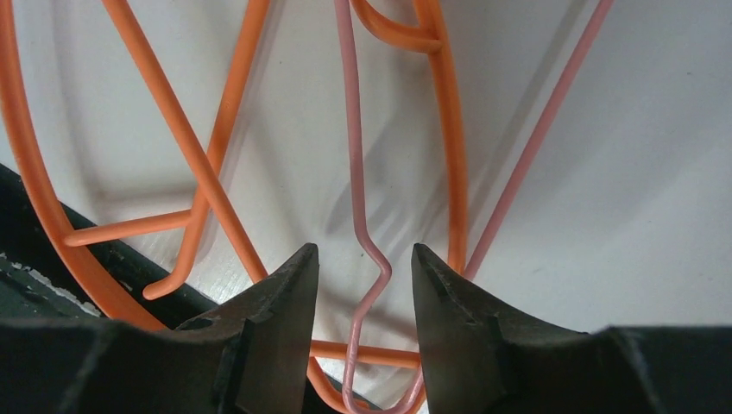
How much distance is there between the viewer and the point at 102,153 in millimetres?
157

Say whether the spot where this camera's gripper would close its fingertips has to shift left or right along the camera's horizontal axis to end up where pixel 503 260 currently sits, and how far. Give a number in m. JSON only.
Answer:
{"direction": "right", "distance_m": 0.057}

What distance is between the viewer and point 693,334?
3.3cm

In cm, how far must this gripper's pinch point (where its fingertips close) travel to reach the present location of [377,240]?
0.9

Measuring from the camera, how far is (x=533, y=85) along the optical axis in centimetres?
13.3

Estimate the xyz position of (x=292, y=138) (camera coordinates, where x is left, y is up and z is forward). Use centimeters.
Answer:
(3.0, 2.7, 14.7)

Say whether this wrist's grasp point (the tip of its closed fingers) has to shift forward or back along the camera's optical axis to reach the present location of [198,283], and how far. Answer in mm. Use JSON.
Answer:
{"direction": "forward", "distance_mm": 22}

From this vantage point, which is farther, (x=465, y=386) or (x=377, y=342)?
(x=377, y=342)

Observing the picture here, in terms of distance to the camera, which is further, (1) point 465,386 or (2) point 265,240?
(2) point 265,240

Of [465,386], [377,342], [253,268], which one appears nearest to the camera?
[465,386]

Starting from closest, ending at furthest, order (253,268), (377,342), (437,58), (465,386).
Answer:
(465,386) < (437,58) < (253,268) < (377,342)

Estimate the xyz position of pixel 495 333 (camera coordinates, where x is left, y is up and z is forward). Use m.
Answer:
(-0.022, -0.022, 0.064)

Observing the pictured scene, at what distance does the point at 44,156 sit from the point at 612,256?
0.24m

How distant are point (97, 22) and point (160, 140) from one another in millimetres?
48

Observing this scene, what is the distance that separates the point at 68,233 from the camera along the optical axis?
0.15 m

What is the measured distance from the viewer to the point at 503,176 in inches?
5.64

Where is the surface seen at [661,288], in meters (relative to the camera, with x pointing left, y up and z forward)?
(-0.119, -0.033, 0.150)

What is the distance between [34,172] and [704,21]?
248 millimetres

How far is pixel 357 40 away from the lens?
13.4cm

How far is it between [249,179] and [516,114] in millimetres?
107

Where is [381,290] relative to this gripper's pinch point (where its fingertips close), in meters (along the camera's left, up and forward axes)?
(-0.007, -0.019, 0.013)

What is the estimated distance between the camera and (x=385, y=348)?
16.5 cm

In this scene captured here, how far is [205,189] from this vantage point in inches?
5.26

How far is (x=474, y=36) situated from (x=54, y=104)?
0.17 m

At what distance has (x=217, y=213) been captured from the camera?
0.14 meters

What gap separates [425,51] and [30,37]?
15.4 centimetres
